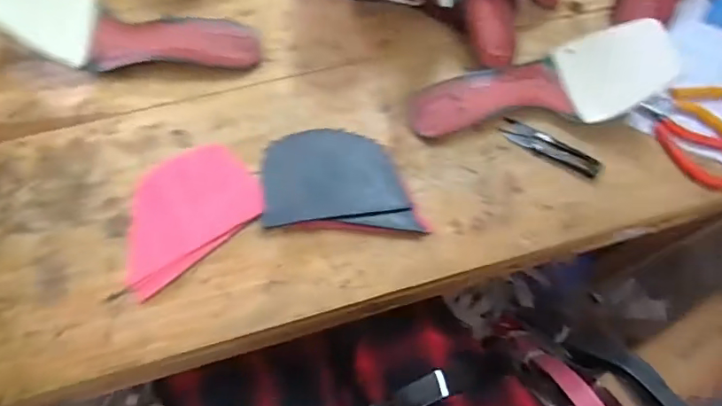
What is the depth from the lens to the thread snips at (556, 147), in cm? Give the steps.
Opposite edges: (501, 124), (599, 173)
True span across the view ~ 11.0 cm
Apparent span = sqrt((599 - 501)**2 + (173 - 124)**2) = 110 px
Focal length ~ 500 px
Distance from the camera = focal length * true span / apparent span = 500 * 11.0 / 110 = 50.0 cm
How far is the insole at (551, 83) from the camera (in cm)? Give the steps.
Opposite edges: (416, 135), (676, 50)
True span across the view ~ 26.1 cm
Apparent span = sqrt((676 - 416)**2 + (135 - 50)**2) = 274 px
Distance from the camera = focal length * true span / apparent span = 500 * 26.1 / 274 = 47.6 cm
